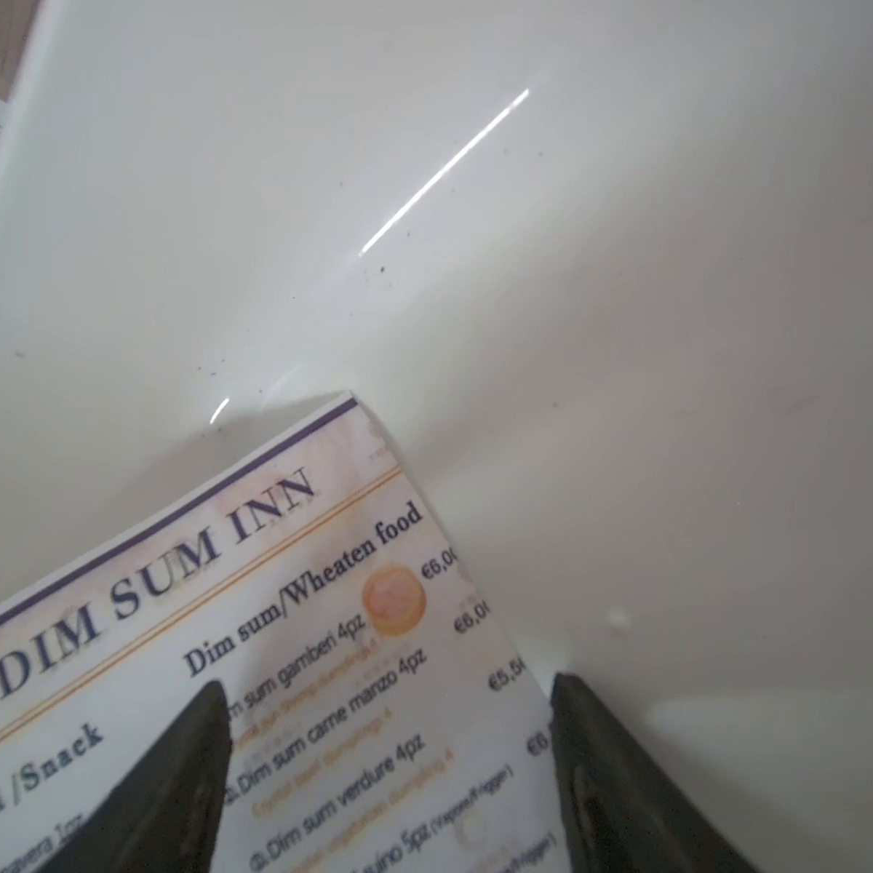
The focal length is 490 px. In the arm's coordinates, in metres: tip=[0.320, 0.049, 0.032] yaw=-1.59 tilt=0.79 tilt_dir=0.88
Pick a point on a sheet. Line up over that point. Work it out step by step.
Sheet: at (177, 606)
Going straight down, the gripper lands at: (427, 688)
Error right in the image: about -0.049 m
Error up in the image: about 0.013 m
Image right, in the arm's axes = (cos(yaw), sin(yaw)) = (cos(-1.59), sin(-1.59)) = (-0.019, -1.000)
Image up, in the arm's axes = (-sin(yaw), cos(yaw)) = (1.000, -0.019)
Move = error right * image right + error up * image up = -0.049 * (-0.019, -1.000) + 0.013 * (1.000, -0.019) = (0.014, 0.049) m
Target = tip + move = (0.320, 0.049) + (0.014, 0.049) = (0.334, 0.098) m
Distance to move = sqrt(0.014^2 + 0.049^2) = 0.051 m
Lined up before moving (within 0.02 m)? 0.051 >= 0.02, so no
